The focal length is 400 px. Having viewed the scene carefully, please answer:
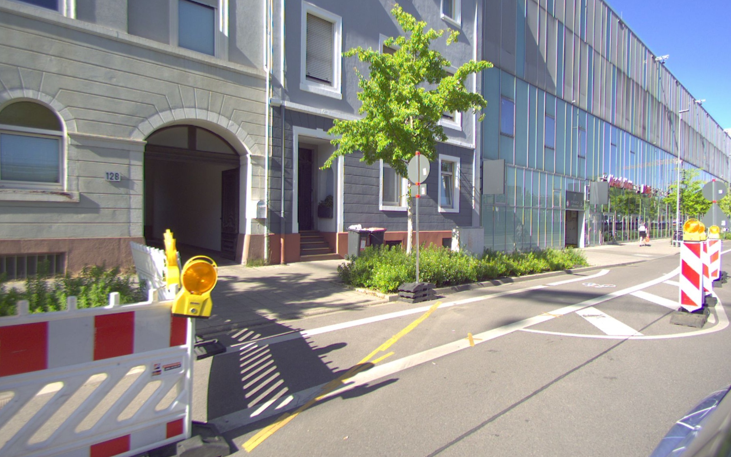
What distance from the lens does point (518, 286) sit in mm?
10288

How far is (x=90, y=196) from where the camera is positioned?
8.67m

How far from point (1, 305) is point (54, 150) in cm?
490

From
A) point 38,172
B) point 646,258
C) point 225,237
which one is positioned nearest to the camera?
point 38,172

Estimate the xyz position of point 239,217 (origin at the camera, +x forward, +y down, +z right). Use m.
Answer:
(11.62, -0.30, -3.64)

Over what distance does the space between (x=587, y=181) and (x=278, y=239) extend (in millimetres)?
24153

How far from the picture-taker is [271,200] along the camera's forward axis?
1152cm

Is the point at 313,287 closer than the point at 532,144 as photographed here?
Yes

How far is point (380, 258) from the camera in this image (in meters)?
8.97

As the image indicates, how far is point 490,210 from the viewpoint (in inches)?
769

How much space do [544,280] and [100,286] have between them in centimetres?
1066

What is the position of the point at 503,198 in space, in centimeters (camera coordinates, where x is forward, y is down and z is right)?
(2027, -148, 698)

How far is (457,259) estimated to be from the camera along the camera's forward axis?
10125 millimetres

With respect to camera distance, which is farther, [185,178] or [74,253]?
[185,178]

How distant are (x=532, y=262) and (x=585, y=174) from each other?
18.0 meters

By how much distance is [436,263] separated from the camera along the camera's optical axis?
30.1ft

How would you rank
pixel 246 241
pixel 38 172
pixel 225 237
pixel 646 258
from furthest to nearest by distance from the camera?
pixel 646 258, pixel 225 237, pixel 246 241, pixel 38 172

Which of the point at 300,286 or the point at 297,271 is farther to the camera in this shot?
the point at 297,271

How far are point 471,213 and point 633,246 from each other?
1729 centimetres

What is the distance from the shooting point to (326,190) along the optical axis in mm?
13981

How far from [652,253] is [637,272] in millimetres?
11938

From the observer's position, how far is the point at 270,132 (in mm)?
11435

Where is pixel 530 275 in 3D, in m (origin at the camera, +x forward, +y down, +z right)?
(12.07, 1.35, 4.94)
